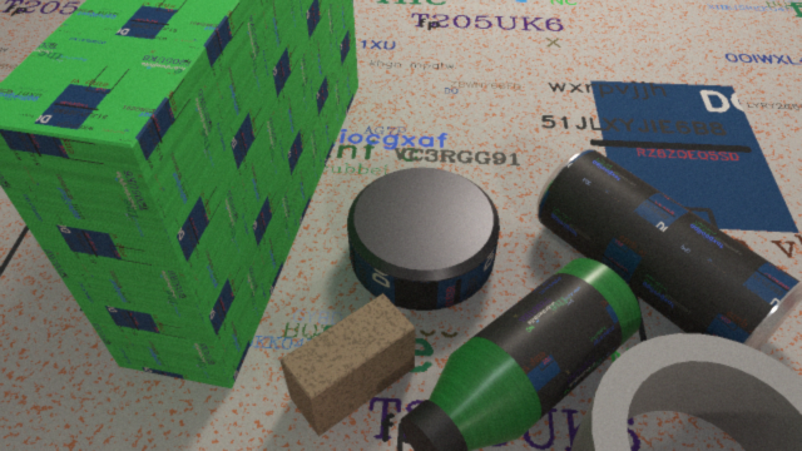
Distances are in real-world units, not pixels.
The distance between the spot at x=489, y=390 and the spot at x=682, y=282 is 11.7 cm.
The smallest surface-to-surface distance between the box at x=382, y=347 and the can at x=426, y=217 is 1.7 cm.
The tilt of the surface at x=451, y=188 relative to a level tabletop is 0 deg.
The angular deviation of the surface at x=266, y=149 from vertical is 0 deg.
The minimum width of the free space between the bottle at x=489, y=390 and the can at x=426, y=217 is 2.8 cm.
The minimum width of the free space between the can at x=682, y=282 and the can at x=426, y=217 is 2.5 cm.
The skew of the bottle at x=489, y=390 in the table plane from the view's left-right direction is 40 deg.
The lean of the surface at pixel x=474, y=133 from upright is 90 deg.
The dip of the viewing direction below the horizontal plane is 48 deg.
